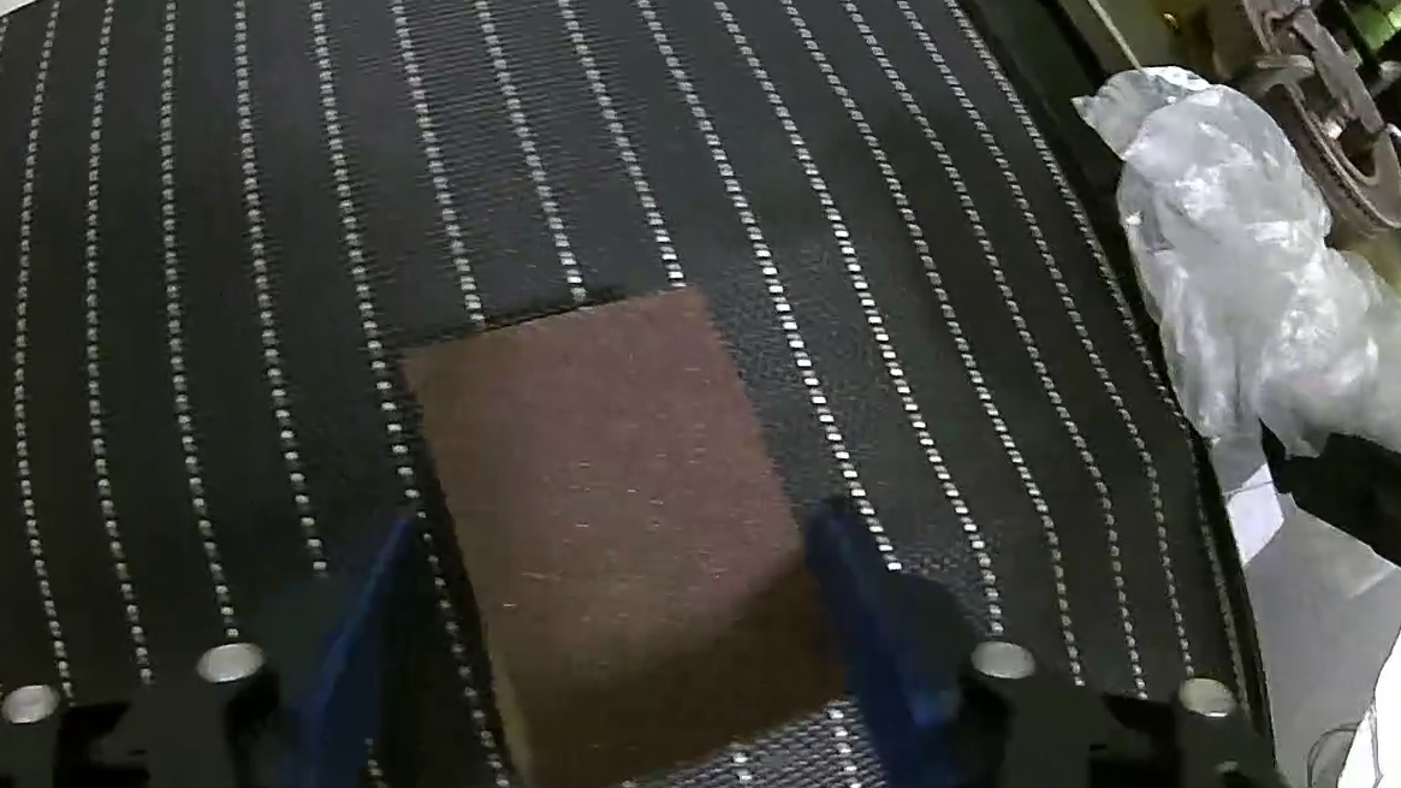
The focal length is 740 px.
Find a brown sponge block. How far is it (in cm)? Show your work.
Position in the image: (624, 528)
Edge pixels: (469, 580), (783, 493)
Size in pixels = √((783 - 469)² + (580 - 493)²) = 326 px
Actual size ≈ 4.7 cm
Depth = focal length · actual size / size in pixels = 740 · 4.7 / 326 = 10.7 cm
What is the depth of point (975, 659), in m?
0.074
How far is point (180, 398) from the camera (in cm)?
12.5
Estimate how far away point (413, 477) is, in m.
0.128
